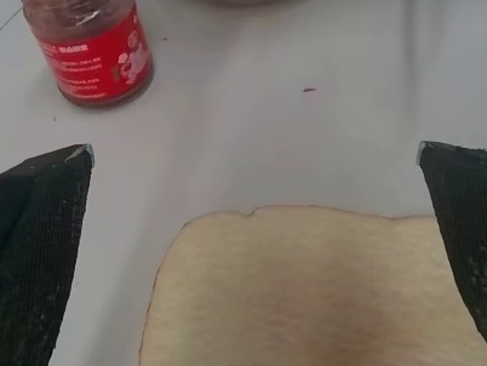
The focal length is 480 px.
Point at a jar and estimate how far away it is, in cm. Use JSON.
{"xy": [84, 22], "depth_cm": 22.3}
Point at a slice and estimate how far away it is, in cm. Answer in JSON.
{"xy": [282, 304], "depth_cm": 18.3}
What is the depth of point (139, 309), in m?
0.196
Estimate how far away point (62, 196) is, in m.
0.085
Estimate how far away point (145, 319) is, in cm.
18.4
